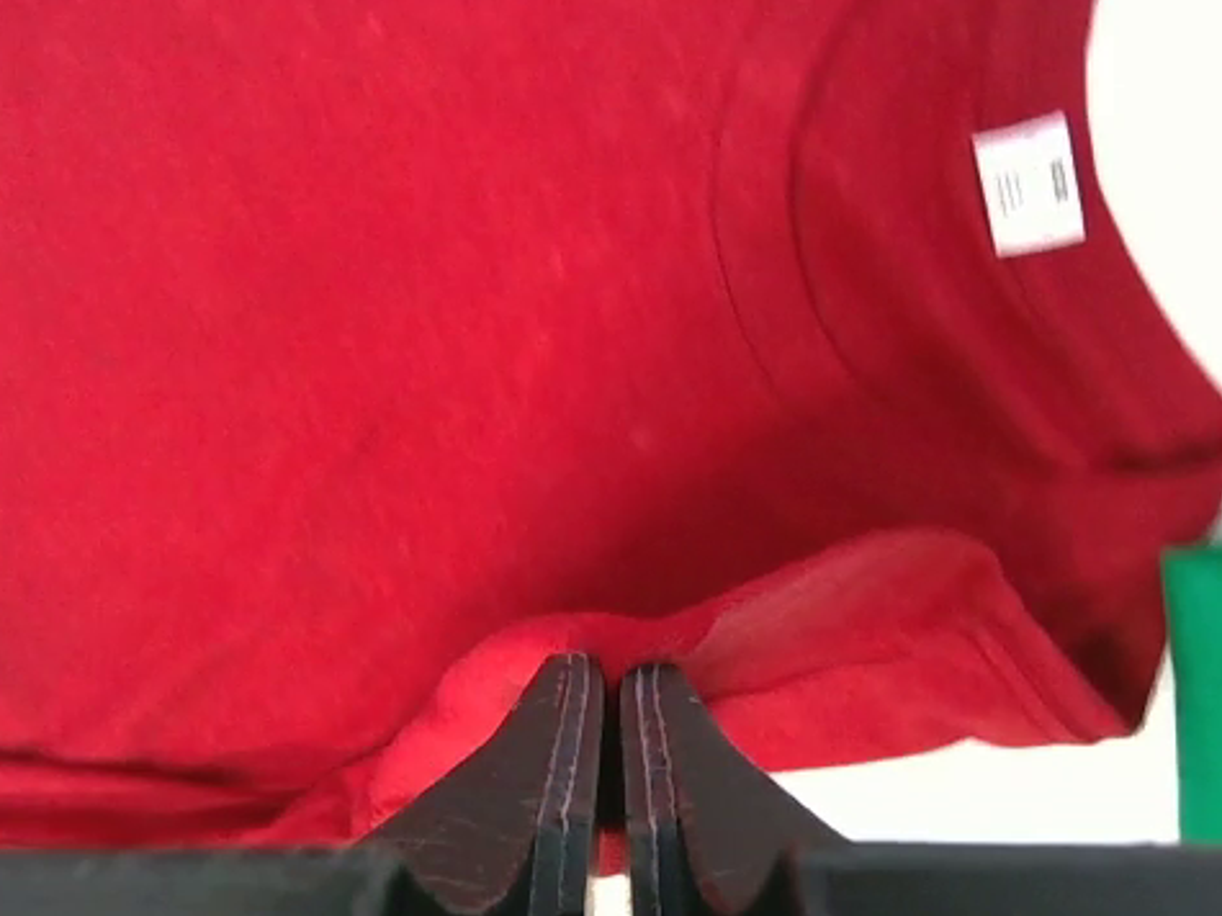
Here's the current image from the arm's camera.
* **breadth of the white label:** 22 mm
* **distance from camera to the red cloth:** 276 mm
